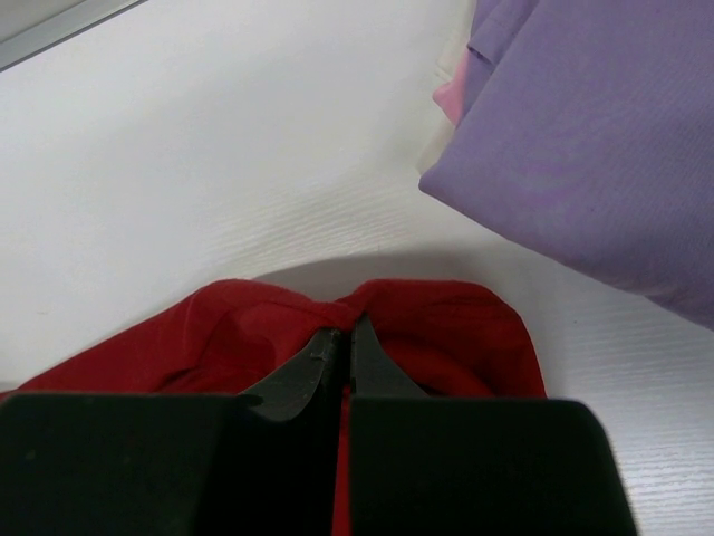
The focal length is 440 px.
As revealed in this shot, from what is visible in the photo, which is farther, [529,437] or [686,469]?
[686,469]

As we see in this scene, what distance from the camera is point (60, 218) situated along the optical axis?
35.5 centimetres

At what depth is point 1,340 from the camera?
37.4cm

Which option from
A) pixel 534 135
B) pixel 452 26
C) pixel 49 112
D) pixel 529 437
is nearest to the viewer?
pixel 529 437

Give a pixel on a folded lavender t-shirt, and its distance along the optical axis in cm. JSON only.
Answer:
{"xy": [604, 145], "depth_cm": 15.7}

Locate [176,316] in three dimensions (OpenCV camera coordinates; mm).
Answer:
(-123, 33, 282)

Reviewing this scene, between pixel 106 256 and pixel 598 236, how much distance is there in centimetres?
34.2

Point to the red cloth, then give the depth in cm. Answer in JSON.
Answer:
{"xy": [446, 324], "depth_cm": 23.2}

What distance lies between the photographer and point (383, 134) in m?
0.28

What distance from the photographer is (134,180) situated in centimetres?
33.4

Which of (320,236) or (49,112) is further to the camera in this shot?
(49,112)

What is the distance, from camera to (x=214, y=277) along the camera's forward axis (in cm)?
31.3

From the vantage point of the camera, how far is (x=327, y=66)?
0.948ft

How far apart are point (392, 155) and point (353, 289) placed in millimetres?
89

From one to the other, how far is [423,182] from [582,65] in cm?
7.5

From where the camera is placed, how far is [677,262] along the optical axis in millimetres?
151

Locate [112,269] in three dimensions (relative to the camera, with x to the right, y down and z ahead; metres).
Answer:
(-0.199, 0.004, 0.340)

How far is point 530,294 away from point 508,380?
5.2cm

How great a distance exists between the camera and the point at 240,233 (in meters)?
0.31
